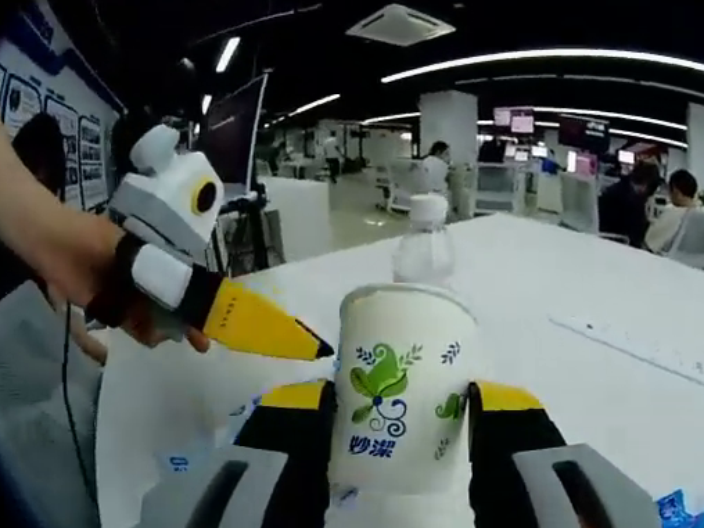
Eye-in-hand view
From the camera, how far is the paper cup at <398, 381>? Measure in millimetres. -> Roughly 97 millimetres.
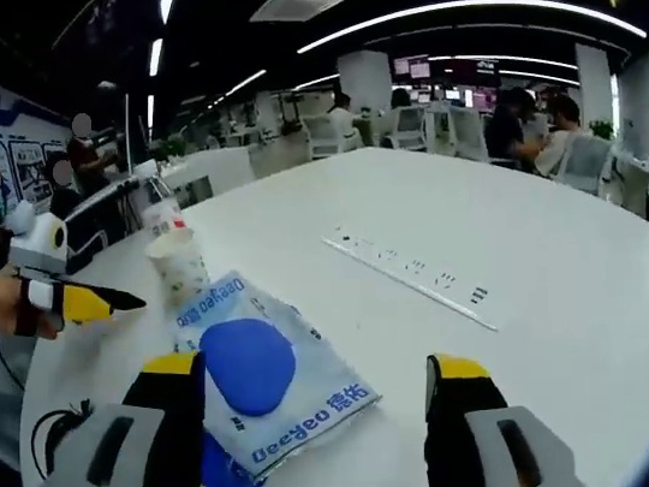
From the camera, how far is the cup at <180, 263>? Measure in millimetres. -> Roughly 242 millimetres.
